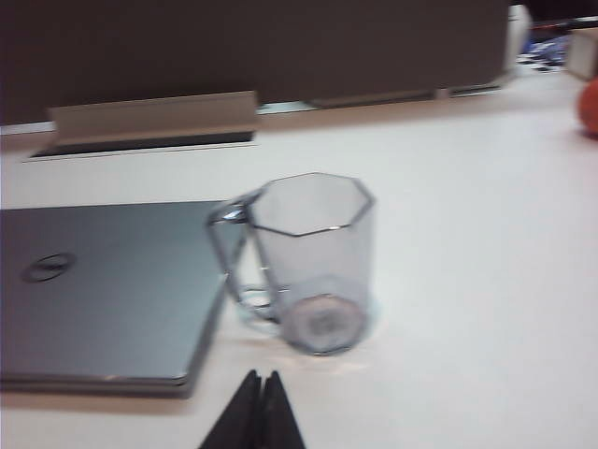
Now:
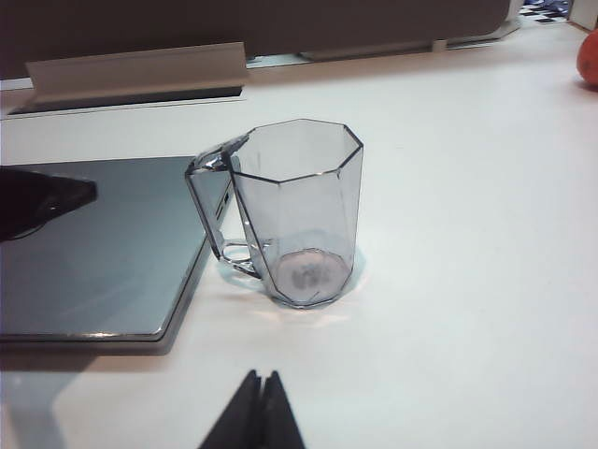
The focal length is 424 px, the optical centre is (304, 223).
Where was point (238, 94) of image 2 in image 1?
[251, 139]
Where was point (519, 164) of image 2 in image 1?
[523, 210]
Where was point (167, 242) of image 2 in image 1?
[187, 286]
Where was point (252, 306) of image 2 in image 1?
[272, 351]
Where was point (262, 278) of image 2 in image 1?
[280, 323]
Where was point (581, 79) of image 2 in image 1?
[581, 128]
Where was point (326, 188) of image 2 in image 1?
[341, 241]
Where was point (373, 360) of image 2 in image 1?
[388, 407]
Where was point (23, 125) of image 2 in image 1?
[45, 168]
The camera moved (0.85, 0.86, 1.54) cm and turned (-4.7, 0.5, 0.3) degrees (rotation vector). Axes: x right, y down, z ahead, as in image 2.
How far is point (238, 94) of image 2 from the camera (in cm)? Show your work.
Same point in image 1: (251, 139)
Lens distortion: small
With the camera's turn undone = (251, 139) rotated by (4.7, -0.5, -0.3) degrees = (246, 102)
Disparity in x = 246 - 238 = 8 px, too small to triangulate
Depth ≈ 64.1 cm
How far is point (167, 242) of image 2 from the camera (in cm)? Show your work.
Same point in image 1: (187, 286)
Lens distortion: small
With the camera's turn undone = (187, 286) rotated by (4.7, -0.5, -0.3) degrees = (184, 252)
Disparity in x = 184 - 167 = 17 px
Pixels from centre = 184 - 304 = -120 px
Depth = (focal length × move right - pixels from centre × move ahead) / disparity = (424 × 0.85 - (-120) × 1.54) / 17 = (360.4 - (-184.8)) / 17 = 545.2 / 17 = 32.1 cm
